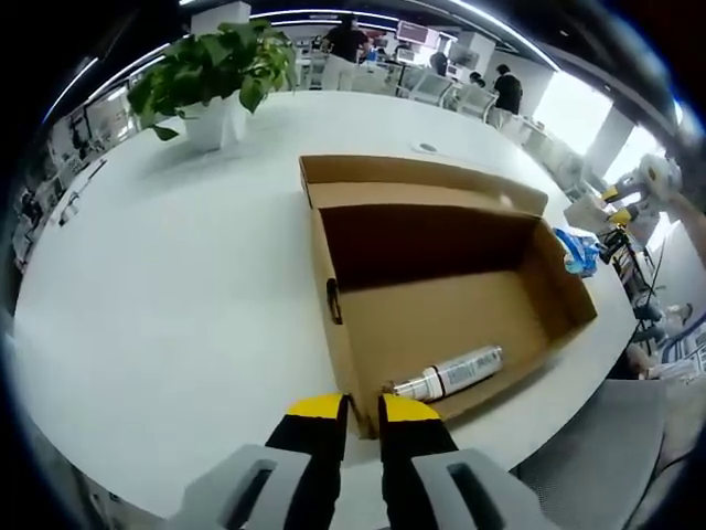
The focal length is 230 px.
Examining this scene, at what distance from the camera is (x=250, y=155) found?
34.9 cm

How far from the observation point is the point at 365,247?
0.20 m

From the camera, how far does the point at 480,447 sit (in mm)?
167

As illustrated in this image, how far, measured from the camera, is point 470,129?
675 mm

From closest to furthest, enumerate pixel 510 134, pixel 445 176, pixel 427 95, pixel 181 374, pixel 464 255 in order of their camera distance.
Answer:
pixel 181 374 < pixel 464 255 < pixel 445 176 < pixel 427 95 < pixel 510 134

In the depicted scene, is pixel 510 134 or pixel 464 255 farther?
pixel 510 134

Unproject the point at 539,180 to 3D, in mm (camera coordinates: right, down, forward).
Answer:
(622, -382, 579)

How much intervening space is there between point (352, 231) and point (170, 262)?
0.774 ft

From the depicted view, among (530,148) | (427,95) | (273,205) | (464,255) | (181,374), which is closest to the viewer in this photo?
(181,374)

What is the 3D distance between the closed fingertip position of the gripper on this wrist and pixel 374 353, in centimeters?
7.8

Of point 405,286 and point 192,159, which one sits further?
point 192,159

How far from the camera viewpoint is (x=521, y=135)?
2.81 metres

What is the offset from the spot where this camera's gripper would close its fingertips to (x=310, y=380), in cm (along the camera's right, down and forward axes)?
(-4.3, 2.8, 6.0)

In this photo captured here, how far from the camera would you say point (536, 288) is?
0.855ft

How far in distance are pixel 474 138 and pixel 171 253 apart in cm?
88.2

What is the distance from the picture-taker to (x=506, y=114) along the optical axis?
6.888 feet

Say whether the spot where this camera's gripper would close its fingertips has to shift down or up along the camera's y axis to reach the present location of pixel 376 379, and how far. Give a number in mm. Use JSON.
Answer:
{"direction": "down", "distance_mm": 27}

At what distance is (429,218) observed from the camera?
0.20 metres

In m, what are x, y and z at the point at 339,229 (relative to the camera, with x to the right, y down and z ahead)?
(-0.019, -0.046, 0.175)

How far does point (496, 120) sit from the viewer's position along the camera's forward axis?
2217 millimetres

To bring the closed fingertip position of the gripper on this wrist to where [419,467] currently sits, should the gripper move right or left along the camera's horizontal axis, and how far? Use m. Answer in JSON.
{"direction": "right", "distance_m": 0.019}

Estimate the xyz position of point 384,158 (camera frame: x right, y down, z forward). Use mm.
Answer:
(29, -181, 287)

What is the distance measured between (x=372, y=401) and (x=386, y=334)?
6.5 centimetres

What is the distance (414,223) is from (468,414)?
0.19 metres

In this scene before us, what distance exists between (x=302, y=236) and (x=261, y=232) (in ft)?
0.17

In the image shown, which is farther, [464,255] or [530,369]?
[464,255]

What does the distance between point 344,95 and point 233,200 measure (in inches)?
28.42
